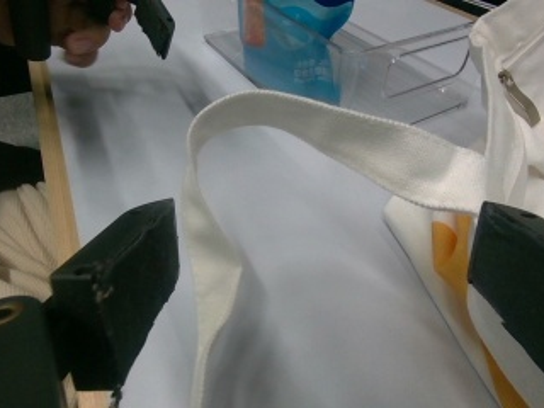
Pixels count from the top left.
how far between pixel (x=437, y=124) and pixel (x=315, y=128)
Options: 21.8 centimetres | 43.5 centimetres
21.8 centimetres
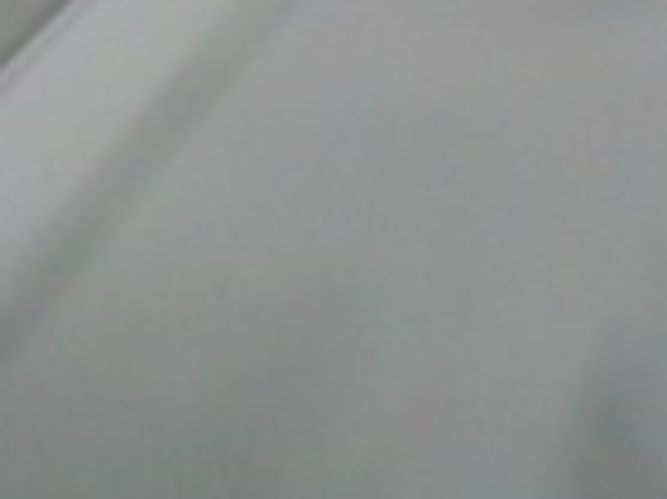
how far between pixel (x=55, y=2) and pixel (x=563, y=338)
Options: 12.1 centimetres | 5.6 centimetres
12.1 centimetres
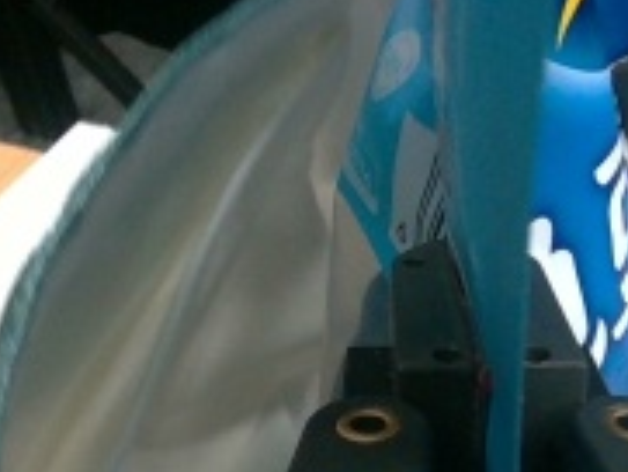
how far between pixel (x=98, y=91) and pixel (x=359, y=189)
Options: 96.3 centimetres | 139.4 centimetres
139.4 centimetres
